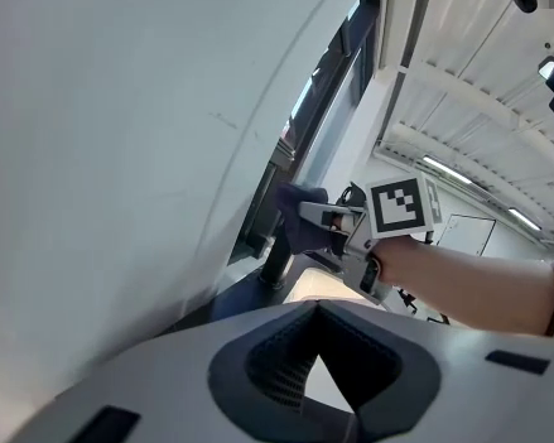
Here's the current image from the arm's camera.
From the viewpoint of this photo, the spot at pixel (449,76) is 49 inches away.
The spot at pixel (246,97) lies at roughly 8 inches from the camera.
Relative to the camera, the spot at pixel (260,124) sits at a depth of 10 inches.
Between the spot at pixel (418,96) and the spot at pixel (283,270), the more distant from the lens is the spot at pixel (418,96).
Of the spot at pixel (242,167) and the spot at pixel (317,121), the lower depth value goes to the spot at pixel (242,167).
The spot at pixel (317,121) lies at a distance from the spot at pixel (449,76) of about 79 inches.
